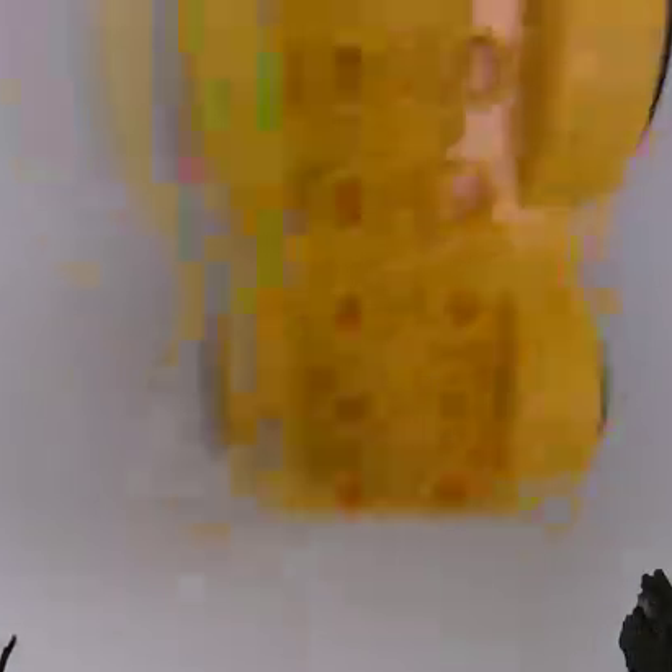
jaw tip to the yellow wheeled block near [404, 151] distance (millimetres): 69
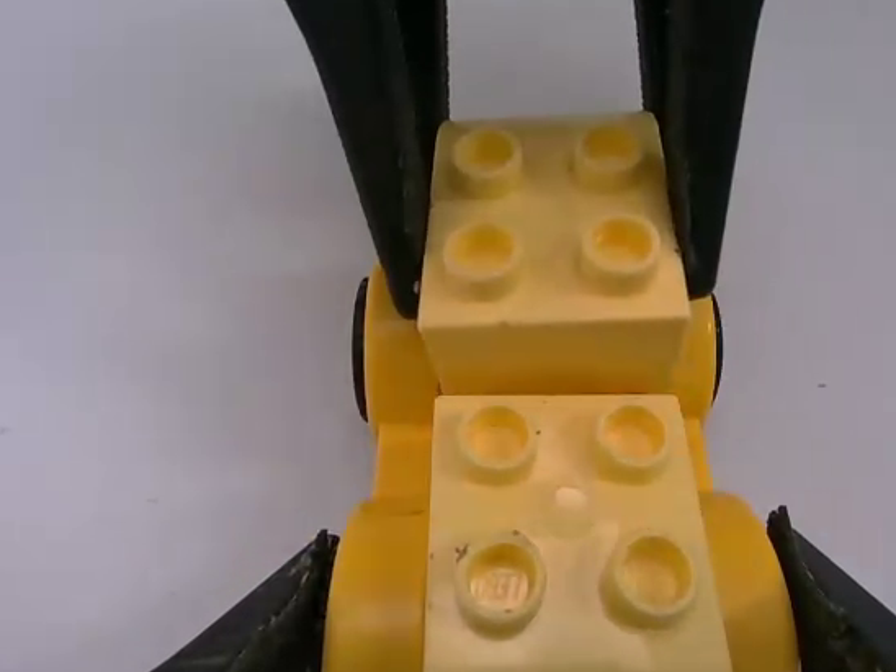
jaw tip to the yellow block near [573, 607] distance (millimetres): 29
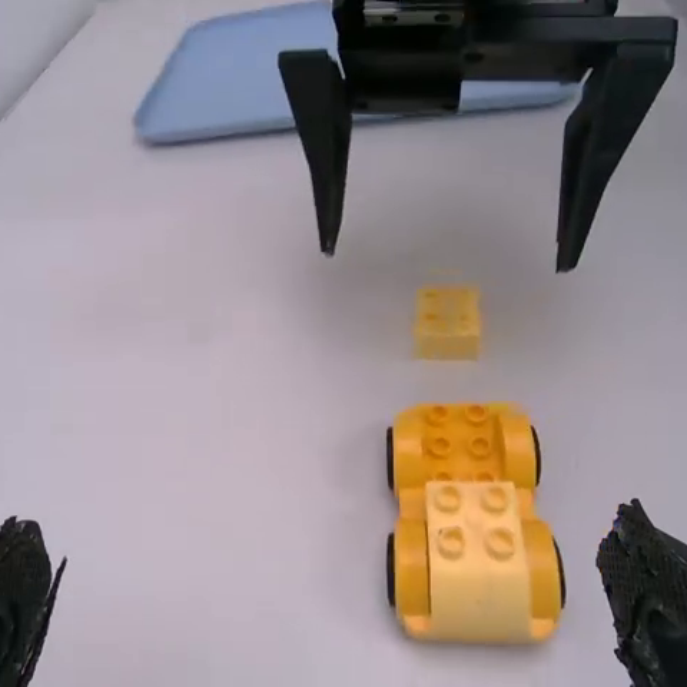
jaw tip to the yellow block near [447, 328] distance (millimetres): 202
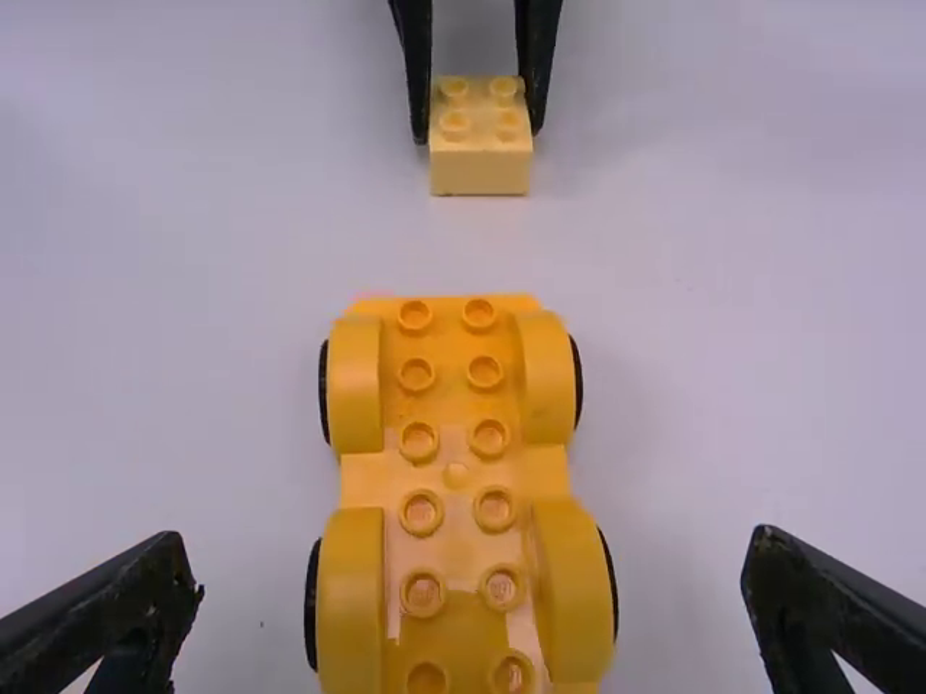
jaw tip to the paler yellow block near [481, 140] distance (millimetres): 129
